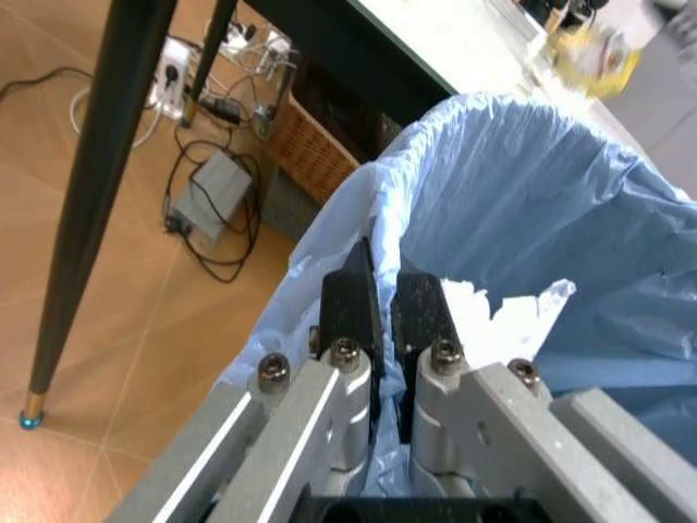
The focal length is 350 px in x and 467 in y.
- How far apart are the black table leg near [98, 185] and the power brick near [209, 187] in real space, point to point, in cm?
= 65.4
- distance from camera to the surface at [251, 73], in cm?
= 143.2
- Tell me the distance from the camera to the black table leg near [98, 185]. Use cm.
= 39.8
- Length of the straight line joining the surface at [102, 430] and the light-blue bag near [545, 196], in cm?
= 82.1
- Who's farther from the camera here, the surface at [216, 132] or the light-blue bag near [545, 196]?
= surface at [216, 132]
